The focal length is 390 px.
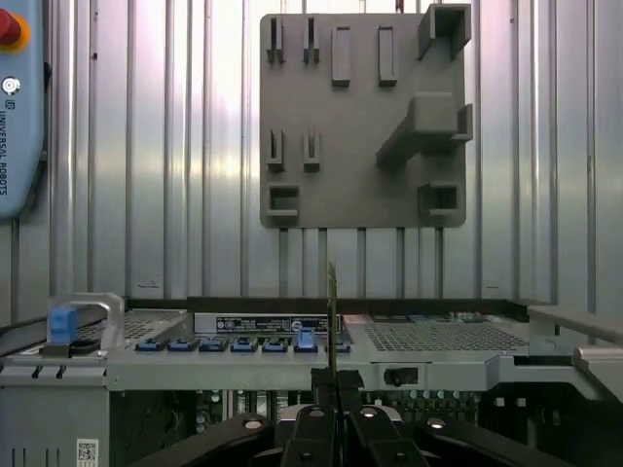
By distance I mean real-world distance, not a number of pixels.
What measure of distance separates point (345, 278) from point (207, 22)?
0.987 feet

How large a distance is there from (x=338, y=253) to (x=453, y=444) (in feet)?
0.971

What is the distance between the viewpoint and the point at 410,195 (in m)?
0.387

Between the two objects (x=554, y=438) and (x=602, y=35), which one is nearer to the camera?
(x=554, y=438)

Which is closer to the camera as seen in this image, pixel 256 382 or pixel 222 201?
pixel 256 382

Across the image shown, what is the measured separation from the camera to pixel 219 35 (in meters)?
0.397

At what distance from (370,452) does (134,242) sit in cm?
36.2

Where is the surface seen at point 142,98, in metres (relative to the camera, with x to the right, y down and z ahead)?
(-0.173, -0.145, 0.395)

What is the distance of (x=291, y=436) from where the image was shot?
10.6 centimetres

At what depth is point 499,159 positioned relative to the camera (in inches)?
15.51

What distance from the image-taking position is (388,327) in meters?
0.317

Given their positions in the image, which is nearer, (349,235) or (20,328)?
(20,328)

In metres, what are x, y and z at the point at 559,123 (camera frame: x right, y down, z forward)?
(0.258, -0.120, 0.394)

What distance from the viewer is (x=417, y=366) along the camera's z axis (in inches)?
8.83

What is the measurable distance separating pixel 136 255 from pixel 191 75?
0.194m

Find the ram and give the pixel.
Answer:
(332, 311)

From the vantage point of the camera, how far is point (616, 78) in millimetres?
395

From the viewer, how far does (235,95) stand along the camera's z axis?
396 millimetres
